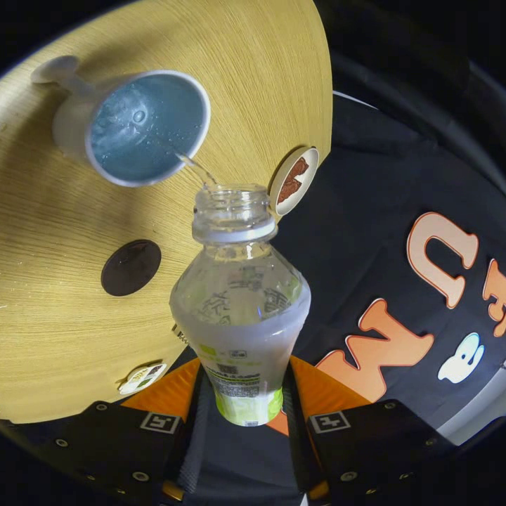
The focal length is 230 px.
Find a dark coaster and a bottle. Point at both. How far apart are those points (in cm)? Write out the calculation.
Dark coaster: pixel (131, 267), depth ~ 31.9 cm
Bottle: pixel (242, 309), depth ~ 8.1 cm
Offset in the image plane ~ 17.5 cm
Depth offset = 31.9 - 8.1 = 23.8 cm
Total distance = sqrt(offset in the image plane**2 + depth offset**2) = sqrt(17.5**2 + 23.8**2) = 29.5 cm
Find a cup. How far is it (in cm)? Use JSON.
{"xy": [136, 126], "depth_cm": 14.4}
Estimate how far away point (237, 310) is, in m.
0.080
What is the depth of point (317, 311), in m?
0.637
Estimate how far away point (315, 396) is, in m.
0.089
